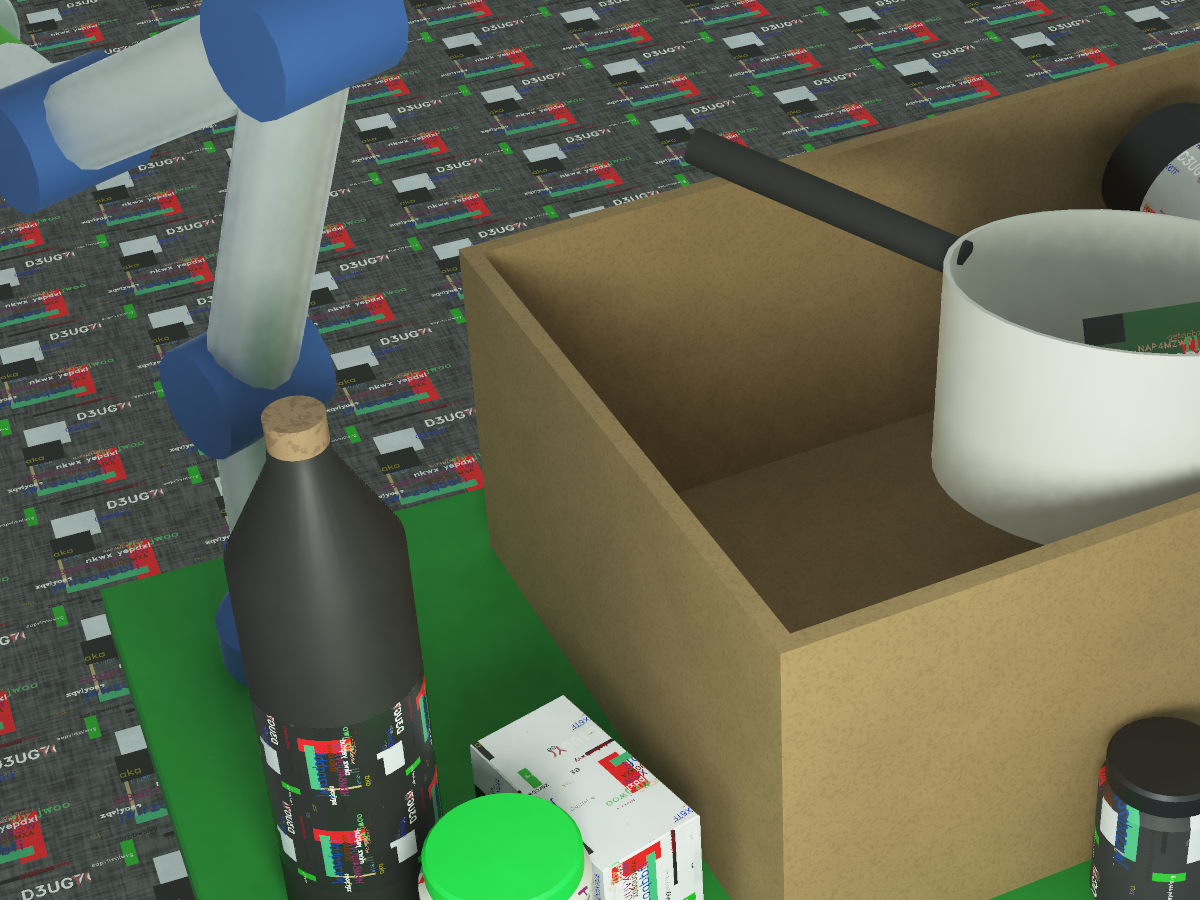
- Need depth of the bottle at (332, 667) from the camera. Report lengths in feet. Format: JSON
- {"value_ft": 3.7}
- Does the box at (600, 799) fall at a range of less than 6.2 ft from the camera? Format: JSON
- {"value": true}
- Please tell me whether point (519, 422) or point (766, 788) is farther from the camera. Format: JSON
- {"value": "point (519, 422)"}
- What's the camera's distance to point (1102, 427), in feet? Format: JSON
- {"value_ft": 3.9}
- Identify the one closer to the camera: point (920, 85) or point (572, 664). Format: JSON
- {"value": "point (572, 664)"}
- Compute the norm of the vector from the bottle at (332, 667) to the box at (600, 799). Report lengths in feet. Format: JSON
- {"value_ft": 0.6}
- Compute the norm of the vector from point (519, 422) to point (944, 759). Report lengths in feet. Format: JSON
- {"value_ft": 1.1}
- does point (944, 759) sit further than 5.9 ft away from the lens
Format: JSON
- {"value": false}
